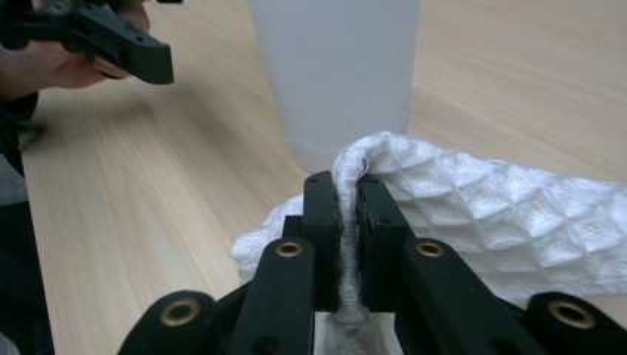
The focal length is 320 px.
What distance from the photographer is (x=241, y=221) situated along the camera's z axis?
19.7 cm

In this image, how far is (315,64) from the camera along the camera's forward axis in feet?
0.48

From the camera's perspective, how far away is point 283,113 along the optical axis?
0.617 feet

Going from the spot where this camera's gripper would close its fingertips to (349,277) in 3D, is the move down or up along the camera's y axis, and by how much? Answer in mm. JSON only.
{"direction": "down", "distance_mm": 20}

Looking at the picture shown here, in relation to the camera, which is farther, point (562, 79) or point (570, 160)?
point (562, 79)

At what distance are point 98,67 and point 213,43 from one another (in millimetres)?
130

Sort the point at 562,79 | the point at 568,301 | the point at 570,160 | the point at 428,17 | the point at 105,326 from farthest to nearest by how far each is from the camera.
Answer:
the point at 428,17 > the point at 562,79 > the point at 570,160 > the point at 105,326 > the point at 568,301

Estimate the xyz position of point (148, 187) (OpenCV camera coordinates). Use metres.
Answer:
(-0.115, 0.007, 0.225)

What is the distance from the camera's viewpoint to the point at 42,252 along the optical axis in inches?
7.99

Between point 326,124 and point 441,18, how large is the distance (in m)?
0.21

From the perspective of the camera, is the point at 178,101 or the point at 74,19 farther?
the point at 178,101

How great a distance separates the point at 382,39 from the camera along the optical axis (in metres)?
0.14

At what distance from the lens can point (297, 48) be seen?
141 millimetres

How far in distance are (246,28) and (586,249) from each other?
13.66 inches

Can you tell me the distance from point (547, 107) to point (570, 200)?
6.05 inches

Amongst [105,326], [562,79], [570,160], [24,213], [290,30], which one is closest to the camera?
[290,30]

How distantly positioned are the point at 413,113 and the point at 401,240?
0.18m

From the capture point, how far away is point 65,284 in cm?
18.6

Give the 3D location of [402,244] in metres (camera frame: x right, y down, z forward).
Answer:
(0.020, 0.015, 0.071)

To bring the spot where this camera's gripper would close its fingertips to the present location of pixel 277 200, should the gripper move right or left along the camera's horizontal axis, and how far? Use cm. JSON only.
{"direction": "left", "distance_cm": 3.1}

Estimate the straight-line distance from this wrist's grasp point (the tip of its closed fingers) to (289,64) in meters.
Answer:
0.07

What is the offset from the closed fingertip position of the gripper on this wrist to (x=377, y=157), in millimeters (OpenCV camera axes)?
(11, -13, -14)

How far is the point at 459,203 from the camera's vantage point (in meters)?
0.10

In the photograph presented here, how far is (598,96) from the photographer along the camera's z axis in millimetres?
216

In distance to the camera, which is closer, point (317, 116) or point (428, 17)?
point (317, 116)

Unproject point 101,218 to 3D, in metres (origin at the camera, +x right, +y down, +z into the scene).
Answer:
(-0.142, 0.028, 0.214)

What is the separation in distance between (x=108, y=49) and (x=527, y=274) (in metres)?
0.19
